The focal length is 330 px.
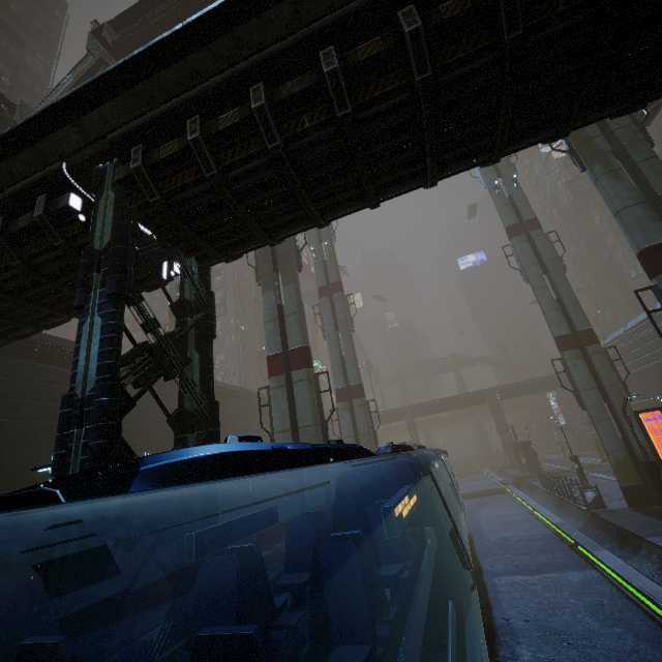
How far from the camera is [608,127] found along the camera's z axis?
13.8 m

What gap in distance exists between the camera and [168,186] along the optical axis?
6500 millimetres

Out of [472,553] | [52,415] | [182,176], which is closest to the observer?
[182,176]

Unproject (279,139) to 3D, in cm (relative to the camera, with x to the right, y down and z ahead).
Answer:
(-91, -342, 590)

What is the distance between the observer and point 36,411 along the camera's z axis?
1595 cm

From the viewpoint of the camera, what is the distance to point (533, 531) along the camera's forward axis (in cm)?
2136

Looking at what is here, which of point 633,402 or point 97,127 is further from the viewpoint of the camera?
point 633,402

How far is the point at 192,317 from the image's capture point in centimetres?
895

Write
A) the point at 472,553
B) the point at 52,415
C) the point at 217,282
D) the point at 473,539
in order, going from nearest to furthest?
1. the point at 52,415
2. the point at 472,553
3. the point at 473,539
4. the point at 217,282

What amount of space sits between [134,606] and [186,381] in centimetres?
1710

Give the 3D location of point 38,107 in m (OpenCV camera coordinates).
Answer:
(-18.07, -13.85, 20.47)

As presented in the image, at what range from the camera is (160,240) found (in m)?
7.86

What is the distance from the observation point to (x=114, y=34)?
19.2m

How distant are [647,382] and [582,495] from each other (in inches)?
976

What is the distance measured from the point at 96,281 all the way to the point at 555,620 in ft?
55.0

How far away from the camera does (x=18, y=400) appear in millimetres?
15367

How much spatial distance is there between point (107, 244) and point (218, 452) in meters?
6.23

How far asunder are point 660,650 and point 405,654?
12.2 metres

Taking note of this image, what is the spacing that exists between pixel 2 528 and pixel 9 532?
35cm

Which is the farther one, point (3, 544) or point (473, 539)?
point (473, 539)

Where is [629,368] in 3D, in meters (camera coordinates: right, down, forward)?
(33.78, 4.27, 37.47)

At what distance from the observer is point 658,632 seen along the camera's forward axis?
9.58 meters

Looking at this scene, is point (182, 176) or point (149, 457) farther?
point (182, 176)
